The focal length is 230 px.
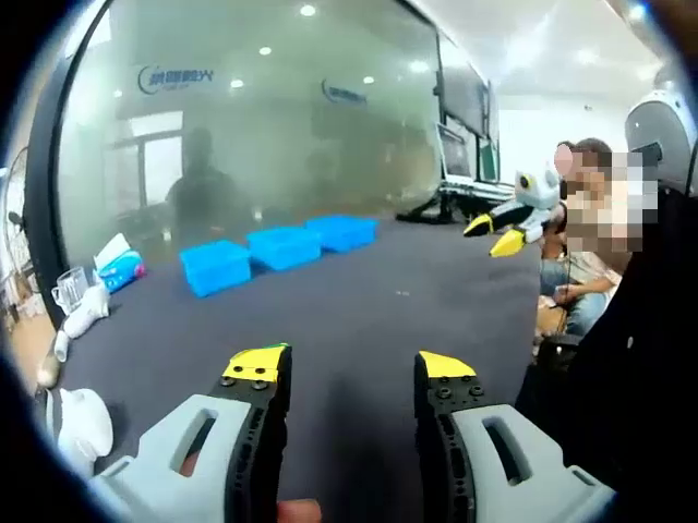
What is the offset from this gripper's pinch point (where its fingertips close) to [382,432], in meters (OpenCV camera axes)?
(0.021, 0.078, 0.006)

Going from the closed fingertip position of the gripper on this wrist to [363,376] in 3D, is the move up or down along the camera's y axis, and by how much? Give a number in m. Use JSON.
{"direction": "down", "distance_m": 0.059}

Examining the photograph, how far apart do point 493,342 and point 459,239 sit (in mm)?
454

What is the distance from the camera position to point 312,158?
0.744 m

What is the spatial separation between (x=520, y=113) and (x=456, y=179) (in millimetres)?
1844

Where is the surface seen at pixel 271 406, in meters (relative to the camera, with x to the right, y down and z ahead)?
(-0.029, 0.052, 0.062)

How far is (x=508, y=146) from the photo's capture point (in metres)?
1.814

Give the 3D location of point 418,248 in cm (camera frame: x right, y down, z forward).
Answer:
(14.7, -1.2, 53.9)

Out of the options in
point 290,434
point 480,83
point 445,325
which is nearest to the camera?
point 290,434

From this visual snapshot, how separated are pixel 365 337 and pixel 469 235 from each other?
0.770 ft

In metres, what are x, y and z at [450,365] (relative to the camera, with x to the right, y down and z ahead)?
(0.041, 0.048, 0.085)

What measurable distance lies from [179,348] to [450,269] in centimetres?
45.2

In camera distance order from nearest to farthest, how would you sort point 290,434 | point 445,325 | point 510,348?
point 290,434, point 510,348, point 445,325

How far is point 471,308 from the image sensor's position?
280mm

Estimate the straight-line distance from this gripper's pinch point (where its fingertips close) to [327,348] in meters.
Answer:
0.116

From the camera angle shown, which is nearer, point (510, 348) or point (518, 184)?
point (510, 348)

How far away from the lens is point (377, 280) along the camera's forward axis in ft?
1.245

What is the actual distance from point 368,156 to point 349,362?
35.04 inches

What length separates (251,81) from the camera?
50.6 centimetres

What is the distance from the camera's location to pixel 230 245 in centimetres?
44.4

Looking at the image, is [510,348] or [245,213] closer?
[510,348]

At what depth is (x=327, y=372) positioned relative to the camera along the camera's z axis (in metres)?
0.193

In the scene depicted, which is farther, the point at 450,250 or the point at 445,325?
the point at 450,250

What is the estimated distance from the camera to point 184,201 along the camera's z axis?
484 millimetres

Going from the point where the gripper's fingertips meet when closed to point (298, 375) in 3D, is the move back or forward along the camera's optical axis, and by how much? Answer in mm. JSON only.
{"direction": "forward", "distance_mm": 62}

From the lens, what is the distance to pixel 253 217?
648 mm

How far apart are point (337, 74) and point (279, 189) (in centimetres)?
52.7
